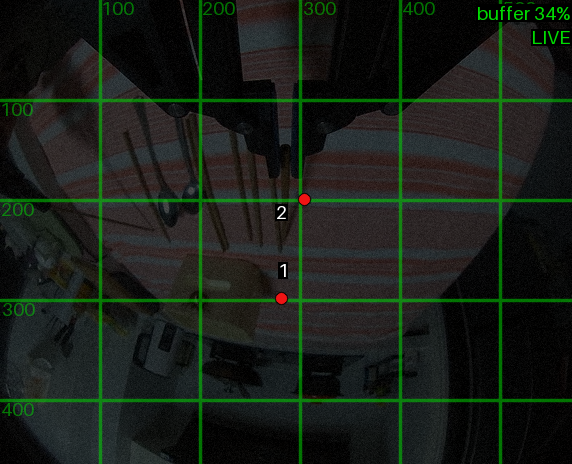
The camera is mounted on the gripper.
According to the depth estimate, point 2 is 26.9 cm from the camera.
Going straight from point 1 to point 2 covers 30.4 cm.
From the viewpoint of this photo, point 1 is 49.6 cm away.
